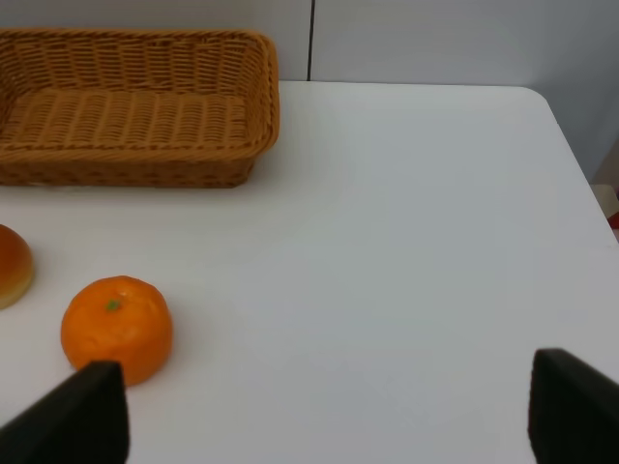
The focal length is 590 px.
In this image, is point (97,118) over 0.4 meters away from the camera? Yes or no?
Yes.
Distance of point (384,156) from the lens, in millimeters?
577 millimeters.
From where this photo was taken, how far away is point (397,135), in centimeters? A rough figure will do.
60 centimeters.
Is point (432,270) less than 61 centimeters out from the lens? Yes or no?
Yes.
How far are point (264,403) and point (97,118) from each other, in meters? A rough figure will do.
0.34 meters.
